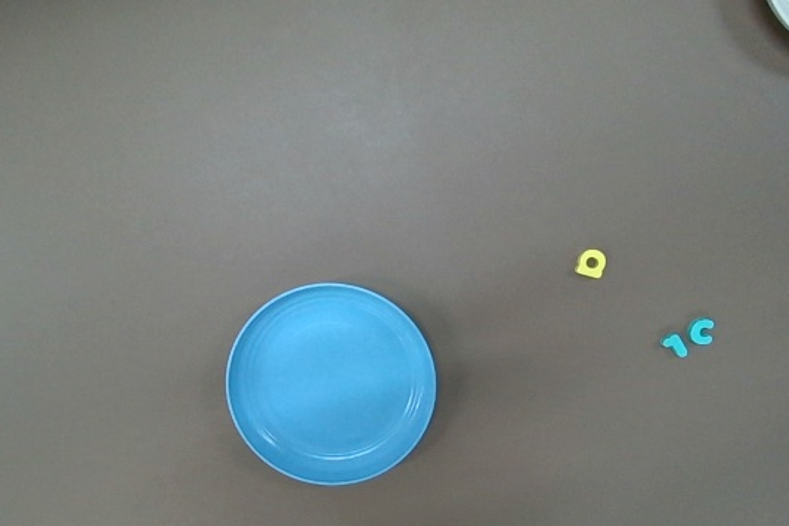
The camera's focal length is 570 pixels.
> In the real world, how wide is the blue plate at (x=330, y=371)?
It measures about 7.8 in.
